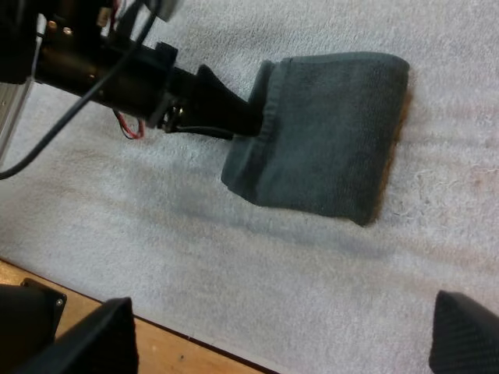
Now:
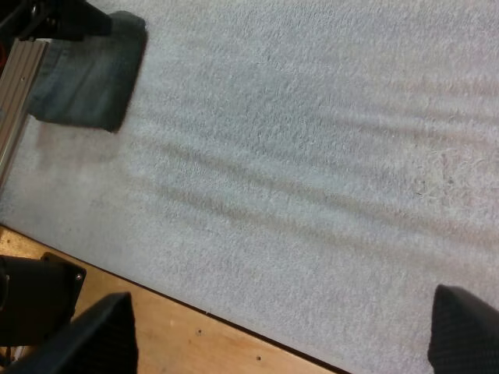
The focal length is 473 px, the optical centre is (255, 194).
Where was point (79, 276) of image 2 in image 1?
[59, 301]
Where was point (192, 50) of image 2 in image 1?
hidden
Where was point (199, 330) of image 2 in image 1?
[182, 356]
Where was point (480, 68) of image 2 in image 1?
[453, 92]
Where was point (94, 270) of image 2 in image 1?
[75, 296]
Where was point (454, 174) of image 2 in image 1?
[431, 195]
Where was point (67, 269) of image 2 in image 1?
[47, 295]
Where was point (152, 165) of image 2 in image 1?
[133, 188]
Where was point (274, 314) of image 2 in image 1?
[257, 337]
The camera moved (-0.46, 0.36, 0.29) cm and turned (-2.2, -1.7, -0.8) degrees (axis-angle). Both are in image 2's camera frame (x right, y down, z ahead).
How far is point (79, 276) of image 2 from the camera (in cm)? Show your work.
Same point in image 1: (59, 301)
Lens distortion: small
With the camera's turn undone = (59, 301) rotated by (2.2, 1.7, 0.8) degrees = (75, 278)
Disparity in x = 75 - 79 = -4 px, too small to triangulate
Depth by eye: about 54.4 cm
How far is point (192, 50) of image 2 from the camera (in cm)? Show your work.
Same point in image 1: hidden, so can't triangulate
Depth by eye: about 54.5 cm
